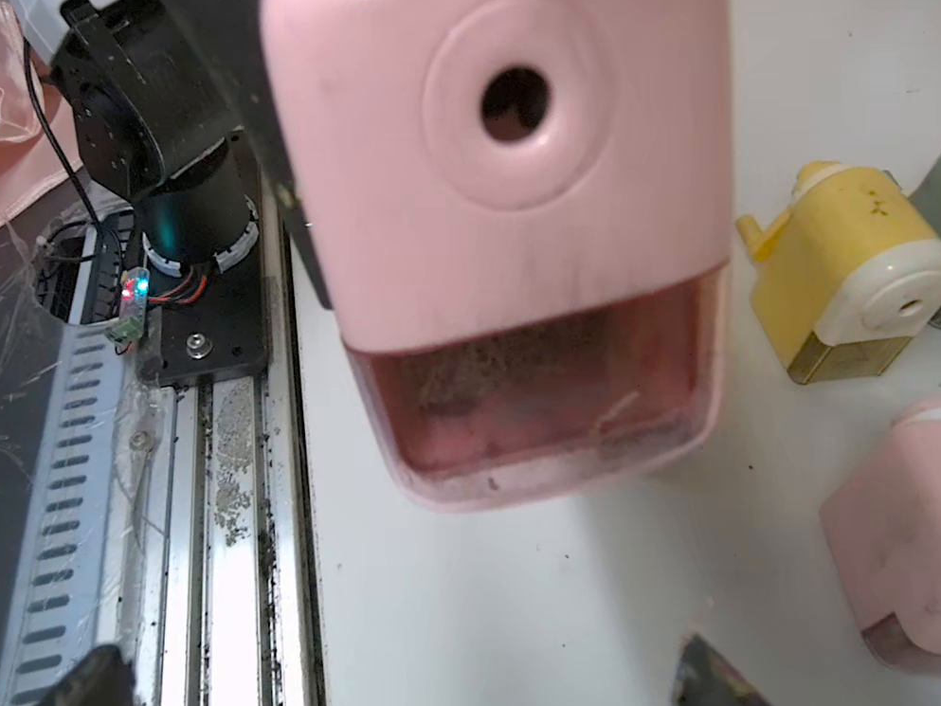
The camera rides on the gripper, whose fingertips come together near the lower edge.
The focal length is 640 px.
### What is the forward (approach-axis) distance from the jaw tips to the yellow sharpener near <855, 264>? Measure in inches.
8 inches

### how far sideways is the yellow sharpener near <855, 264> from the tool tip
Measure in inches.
right by 8 inches

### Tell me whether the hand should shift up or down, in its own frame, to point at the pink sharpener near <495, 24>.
up

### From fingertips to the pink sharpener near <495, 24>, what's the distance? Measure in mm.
86 millimeters

